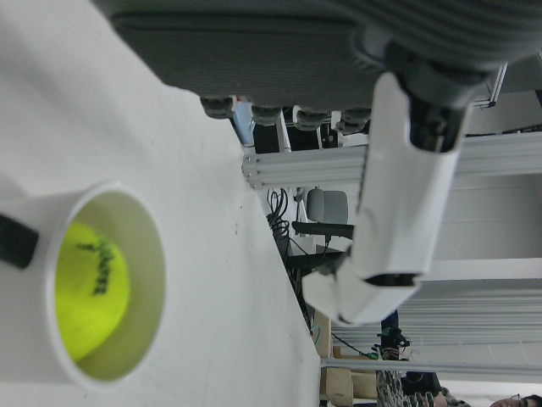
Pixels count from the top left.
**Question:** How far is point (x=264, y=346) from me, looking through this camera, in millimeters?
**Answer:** 767 mm

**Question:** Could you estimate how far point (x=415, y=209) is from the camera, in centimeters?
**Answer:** 8.7 cm

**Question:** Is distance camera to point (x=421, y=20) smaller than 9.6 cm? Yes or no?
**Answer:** yes

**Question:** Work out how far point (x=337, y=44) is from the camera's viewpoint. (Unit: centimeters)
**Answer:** 8.1 cm

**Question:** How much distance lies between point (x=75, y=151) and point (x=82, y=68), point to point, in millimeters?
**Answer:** 66 mm

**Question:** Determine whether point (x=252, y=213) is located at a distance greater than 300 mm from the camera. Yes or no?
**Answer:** yes

